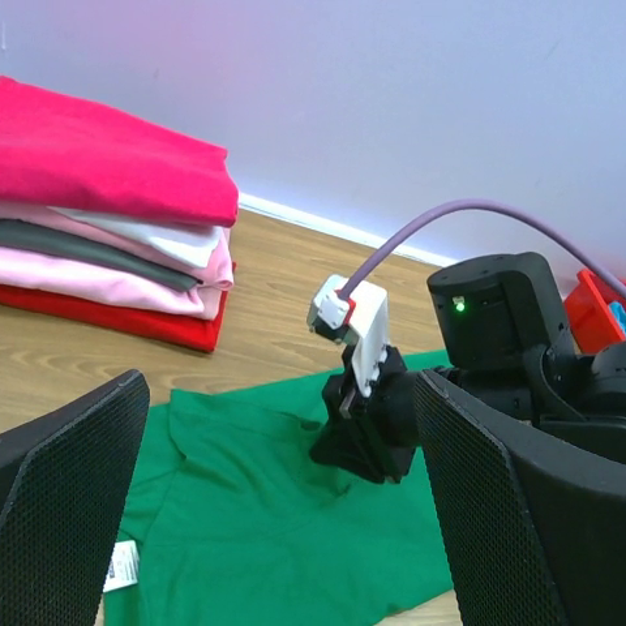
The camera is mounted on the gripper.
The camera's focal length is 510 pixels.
Operator: How far laterally do the gripper fingers have to travel to be aligned with the green t-shirt at [251, 534]? (in millimeters)
Robot: Left by 34 mm.
Operator: What lateral offset separates the small white tag at [123, 570] from the gripper's fingertips? (in millimeters)
Robot: Left by 122 mm.
Operator: Report the distance the small white tag at [123, 570] lies ahead of the fingertips along the gripper's heading. (in millimeters)
Robot: Roughly 15 mm.
Operator: What's the camera's distance to the green t-shirt at [251, 534]? (in millimeters)
Robot: Roughly 420 mm.
